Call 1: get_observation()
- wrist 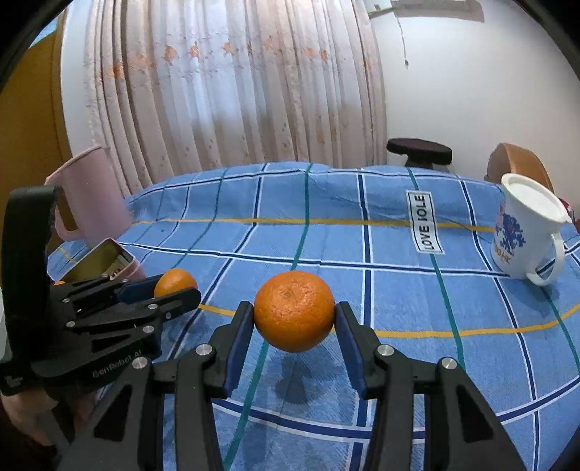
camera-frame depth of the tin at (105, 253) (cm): 26.5
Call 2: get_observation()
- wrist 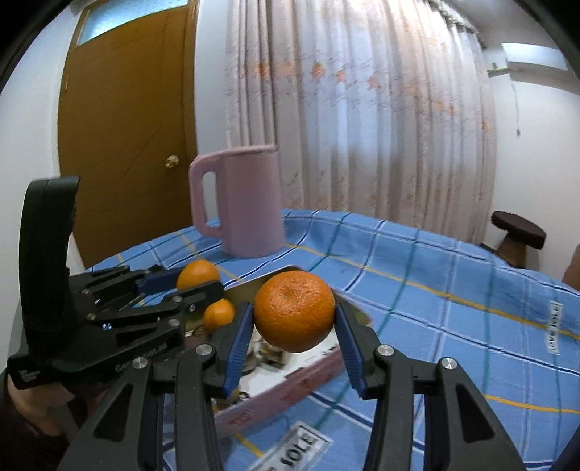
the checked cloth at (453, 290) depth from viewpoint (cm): 27.8
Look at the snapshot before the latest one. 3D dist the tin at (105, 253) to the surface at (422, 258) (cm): 44.5
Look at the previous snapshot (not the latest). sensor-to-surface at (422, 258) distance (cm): 21.3
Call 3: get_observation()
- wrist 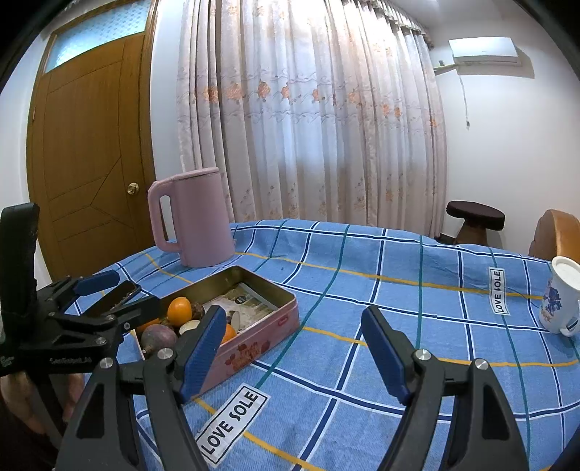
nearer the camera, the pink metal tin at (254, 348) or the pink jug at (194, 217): pink metal tin
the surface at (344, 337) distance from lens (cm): 25.5
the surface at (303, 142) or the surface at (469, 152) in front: surface at (303, 142)
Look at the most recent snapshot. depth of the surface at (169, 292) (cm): 37.0
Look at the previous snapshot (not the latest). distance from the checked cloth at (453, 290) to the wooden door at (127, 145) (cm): 120.6
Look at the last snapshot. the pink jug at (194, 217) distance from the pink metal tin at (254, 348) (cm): 32.1
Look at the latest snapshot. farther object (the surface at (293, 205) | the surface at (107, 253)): surface at (293, 205)
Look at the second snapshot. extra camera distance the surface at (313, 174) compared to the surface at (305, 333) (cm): 95.8
